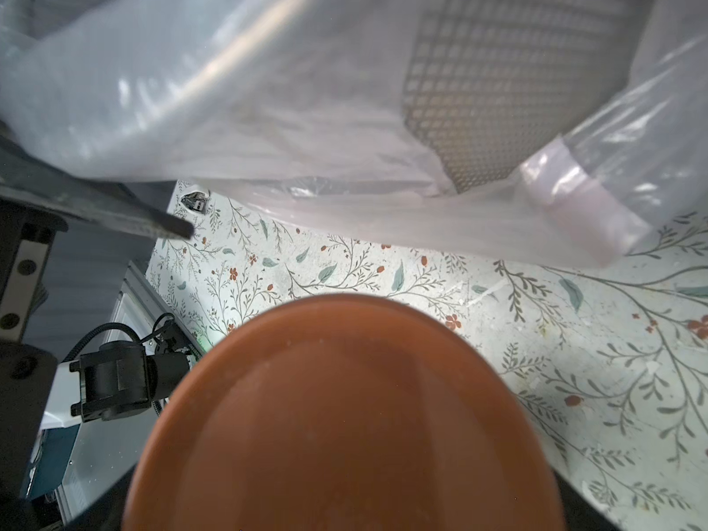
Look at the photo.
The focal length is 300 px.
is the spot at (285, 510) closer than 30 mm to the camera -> No.
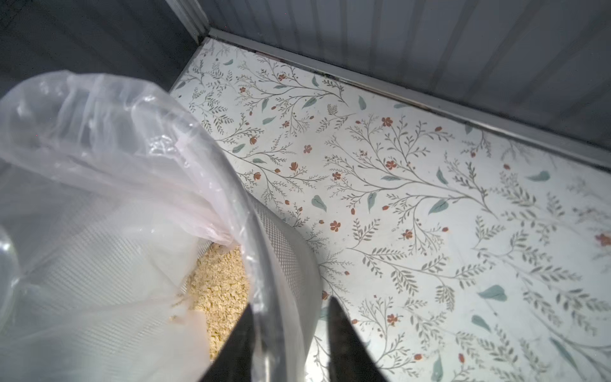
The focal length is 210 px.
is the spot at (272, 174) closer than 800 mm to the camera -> Yes.
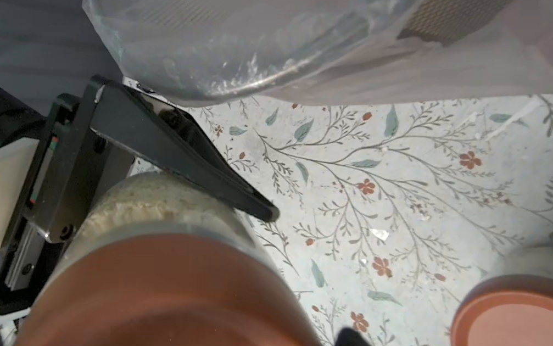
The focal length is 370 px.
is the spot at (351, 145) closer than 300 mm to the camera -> No.
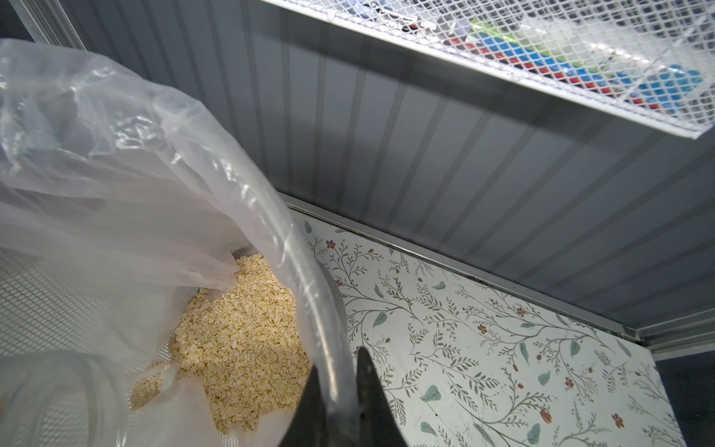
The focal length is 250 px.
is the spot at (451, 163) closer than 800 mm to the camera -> Yes.
